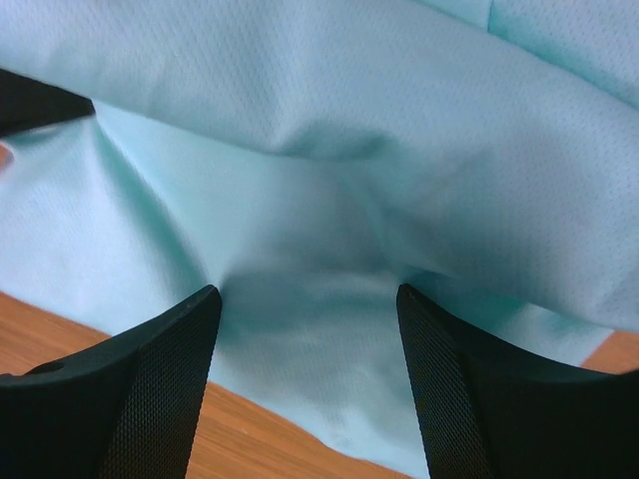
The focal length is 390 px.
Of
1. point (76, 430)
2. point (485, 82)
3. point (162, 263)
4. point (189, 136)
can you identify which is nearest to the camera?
point (76, 430)

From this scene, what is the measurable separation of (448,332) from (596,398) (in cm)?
5.2

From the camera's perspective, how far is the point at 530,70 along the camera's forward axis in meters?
0.096

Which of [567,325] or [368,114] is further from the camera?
[567,325]

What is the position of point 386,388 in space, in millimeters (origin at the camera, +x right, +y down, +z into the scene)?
(28, 63, 166)

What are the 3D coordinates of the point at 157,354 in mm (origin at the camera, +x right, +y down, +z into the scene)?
(-40, 27, 94)

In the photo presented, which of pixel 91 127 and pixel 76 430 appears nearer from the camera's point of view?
pixel 76 430

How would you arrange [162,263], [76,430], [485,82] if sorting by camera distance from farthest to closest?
[162,263] → [485,82] → [76,430]

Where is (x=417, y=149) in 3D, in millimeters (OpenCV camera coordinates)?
(25, -25, 104)

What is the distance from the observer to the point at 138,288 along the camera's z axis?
0.519 ft

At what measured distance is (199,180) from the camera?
135 millimetres

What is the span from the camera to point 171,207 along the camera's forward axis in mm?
144

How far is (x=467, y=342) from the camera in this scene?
0.293ft

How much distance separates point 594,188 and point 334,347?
0.349 ft

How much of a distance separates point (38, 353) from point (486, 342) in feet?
1.069

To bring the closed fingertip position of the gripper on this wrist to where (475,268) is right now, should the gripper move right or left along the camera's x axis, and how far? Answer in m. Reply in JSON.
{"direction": "right", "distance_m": 0.053}

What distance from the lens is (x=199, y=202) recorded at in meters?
0.139

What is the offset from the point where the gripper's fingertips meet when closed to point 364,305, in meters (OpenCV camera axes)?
(0.022, 0.005, 0.000)

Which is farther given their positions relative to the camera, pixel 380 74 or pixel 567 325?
pixel 567 325

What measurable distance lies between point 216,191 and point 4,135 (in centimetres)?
7.7

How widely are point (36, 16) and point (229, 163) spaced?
0.207 feet

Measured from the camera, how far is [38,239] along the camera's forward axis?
16.0 cm

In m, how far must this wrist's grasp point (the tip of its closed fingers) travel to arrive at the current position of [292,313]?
0.013

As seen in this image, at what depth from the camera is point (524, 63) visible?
0.096 meters

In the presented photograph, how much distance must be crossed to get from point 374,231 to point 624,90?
76mm

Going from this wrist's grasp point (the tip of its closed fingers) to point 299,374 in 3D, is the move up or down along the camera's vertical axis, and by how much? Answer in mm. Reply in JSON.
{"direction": "down", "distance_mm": 38}

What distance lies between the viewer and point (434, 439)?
104 millimetres
